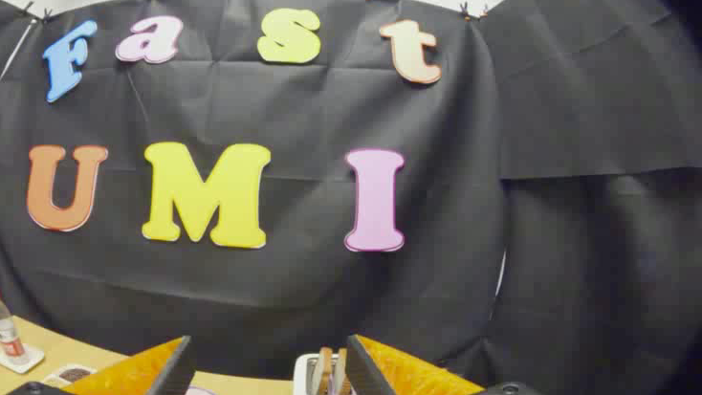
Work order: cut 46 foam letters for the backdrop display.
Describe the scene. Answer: A black cloth backdrop hangs behind a light wood-coloured table, decorated with large colourful letters. Two gripper fingers with orange-yellow parts reach in from the bottom edge. A few items sit on the table, including a bottle at the left and a white object near the middle.
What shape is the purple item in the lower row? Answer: A capital letter I
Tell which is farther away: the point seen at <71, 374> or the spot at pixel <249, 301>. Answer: The spot at pixel <249, 301>
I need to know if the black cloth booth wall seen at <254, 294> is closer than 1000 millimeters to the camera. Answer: Yep
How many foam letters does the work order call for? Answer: 46 foam letters
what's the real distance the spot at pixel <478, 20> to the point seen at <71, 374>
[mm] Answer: Approximately 1704 millimeters
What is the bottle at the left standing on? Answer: The bottle is standing on a small white square-looking piece on the table.
